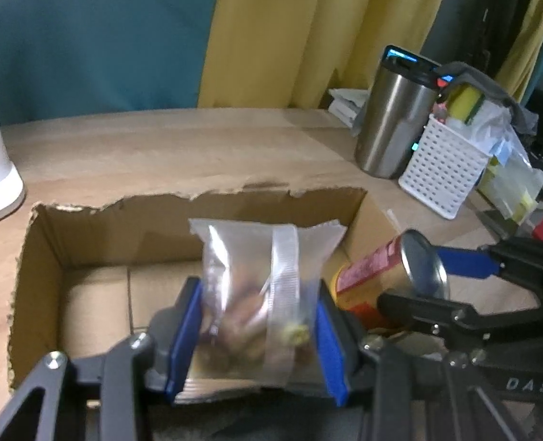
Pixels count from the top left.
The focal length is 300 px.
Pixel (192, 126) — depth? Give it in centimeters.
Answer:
Pixel (192, 126) sits 39.3 cm from the camera.
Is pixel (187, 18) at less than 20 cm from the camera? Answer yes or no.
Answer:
No.
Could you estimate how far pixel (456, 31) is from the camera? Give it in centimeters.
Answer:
Pixel (456, 31) is at a depth of 69.4 cm.
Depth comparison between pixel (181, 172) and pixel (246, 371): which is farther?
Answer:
Checking pixel (181, 172) against pixel (246, 371), the farther from the camera turns out to be pixel (181, 172).
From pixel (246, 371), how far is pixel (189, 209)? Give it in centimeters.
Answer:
A string stretched from pixel (246, 371) to pixel (189, 209) would measure 11.8 cm.
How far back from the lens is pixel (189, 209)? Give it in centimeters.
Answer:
The camera is separated from pixel (189, 209) by 18.6 cm.
